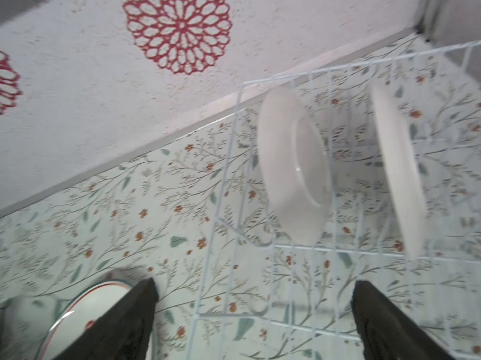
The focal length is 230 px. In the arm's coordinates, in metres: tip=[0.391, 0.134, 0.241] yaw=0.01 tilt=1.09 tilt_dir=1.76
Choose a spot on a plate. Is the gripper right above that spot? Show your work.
Plate: pixel (294, 164)
Going straight down, the gripper lands at: (313, 314)
Gap right in the image ≈ 0.014 m (as if seen from straight overhead; perspective puts the point's pixel left of the landing spot)
Gap up in the image ≈ 0.113 m
Image right, in the arm's axes = (cos(yaw), sin(yaw)) = (cos(0.01), sin(0.01)) = (1.000, 0.010)
Image up, in the arm's axes = (-sin(yaw), cos(yaw)) = (-0.010, 1.000)
Move = gap right × image right + gap up × image up = 0.014 × (1.000, 0.010) + 0.113 × (-0.010, 1.000) = (0.013, 0.113) m
Target = tip + move = (0.391, 0.134) + (0.013, 0.113) = (0.404, 0.247) m
Length of the move = √(0.013² + 0.113²) = 0.114 m
Lined up (within 0.02 m)? 0.114 ≥ 0.02, so no
